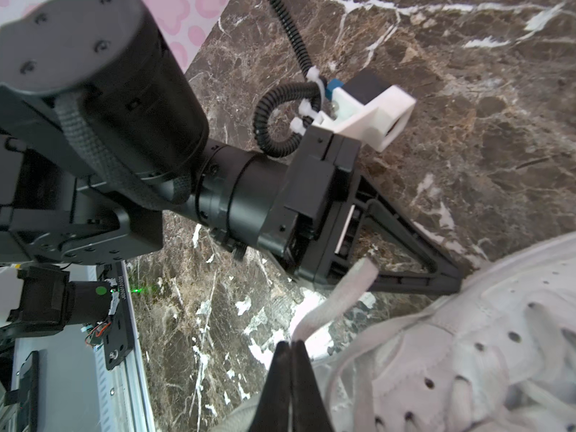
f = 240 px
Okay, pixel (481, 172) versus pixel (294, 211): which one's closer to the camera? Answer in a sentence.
The nearer one is pixel (294, 211).
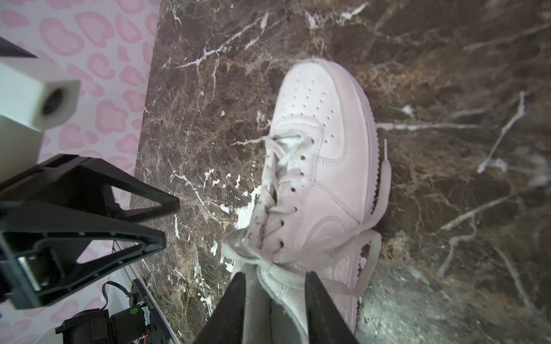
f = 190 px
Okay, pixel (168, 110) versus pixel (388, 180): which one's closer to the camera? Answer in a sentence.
The nearer one is pixel (388, 180).
